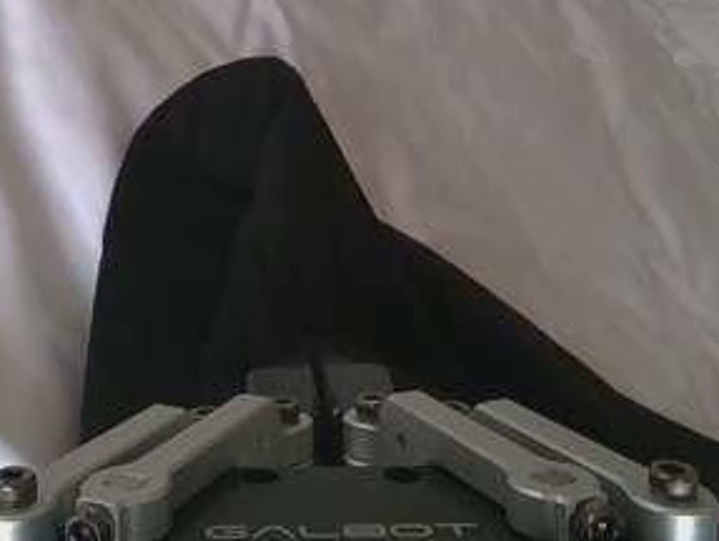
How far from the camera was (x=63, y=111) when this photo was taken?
35.8 centimetres

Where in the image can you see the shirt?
(254, 244)

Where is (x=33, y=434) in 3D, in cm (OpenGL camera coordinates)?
(-8.9, -4.5, -26.9)

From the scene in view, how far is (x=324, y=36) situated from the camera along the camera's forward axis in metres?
0.560

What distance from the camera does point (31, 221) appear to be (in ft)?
1.046

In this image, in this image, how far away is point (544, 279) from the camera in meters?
0.612

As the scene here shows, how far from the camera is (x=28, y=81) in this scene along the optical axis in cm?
35.8

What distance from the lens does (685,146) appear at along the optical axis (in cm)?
99.9

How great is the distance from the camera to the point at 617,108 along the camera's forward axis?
0.933 m

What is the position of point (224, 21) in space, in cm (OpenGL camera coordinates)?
(-7.0, 12.8, -49.6)

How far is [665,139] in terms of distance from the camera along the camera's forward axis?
967mm

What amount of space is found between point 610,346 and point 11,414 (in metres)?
0.435
